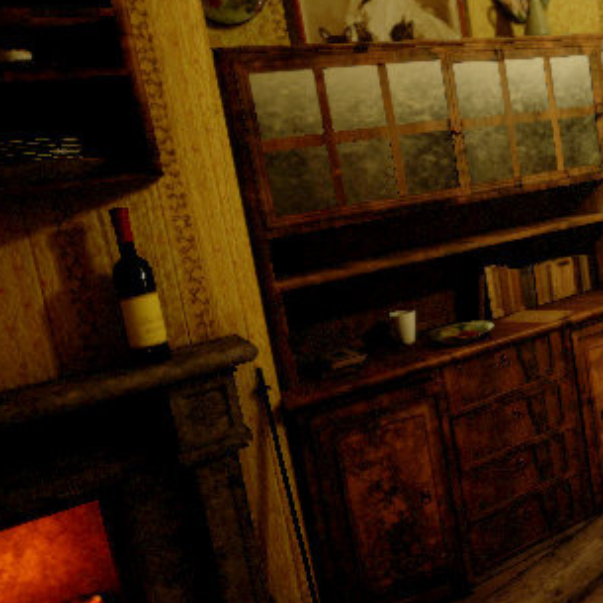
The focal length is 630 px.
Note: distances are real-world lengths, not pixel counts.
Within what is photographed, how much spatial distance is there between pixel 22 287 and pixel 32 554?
113 centimetres

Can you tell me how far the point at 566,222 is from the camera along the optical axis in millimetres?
2774

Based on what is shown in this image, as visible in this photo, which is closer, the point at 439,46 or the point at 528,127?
the point at 439,46

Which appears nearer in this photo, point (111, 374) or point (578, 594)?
point (111, 374)

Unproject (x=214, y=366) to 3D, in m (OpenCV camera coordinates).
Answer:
(-0.24, 0.19, 2.01)

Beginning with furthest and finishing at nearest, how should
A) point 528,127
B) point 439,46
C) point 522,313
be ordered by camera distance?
point 522,313, point 528,127, point 439,46

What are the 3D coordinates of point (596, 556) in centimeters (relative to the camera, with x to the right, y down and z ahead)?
(119, 103, 242)

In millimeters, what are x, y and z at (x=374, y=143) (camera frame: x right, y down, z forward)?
(291, -618, 2427)

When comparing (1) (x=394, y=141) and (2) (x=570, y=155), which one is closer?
(1) (x=394, y=141)

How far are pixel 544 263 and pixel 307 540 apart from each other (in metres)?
1.67

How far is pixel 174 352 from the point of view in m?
2.14

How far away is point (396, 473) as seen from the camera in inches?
94.4

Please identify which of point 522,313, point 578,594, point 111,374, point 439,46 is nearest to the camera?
point 111,374

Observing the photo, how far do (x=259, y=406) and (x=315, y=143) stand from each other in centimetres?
98

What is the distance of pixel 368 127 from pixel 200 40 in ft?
2.18

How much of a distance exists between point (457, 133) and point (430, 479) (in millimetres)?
1379

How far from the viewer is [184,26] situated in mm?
2130

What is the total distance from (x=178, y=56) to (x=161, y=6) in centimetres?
16

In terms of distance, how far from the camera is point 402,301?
2939 mm

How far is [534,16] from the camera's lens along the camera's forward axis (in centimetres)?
285

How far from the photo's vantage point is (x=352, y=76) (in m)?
2.38

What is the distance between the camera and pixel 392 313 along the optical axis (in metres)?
2.82

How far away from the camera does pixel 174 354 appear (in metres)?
2.11
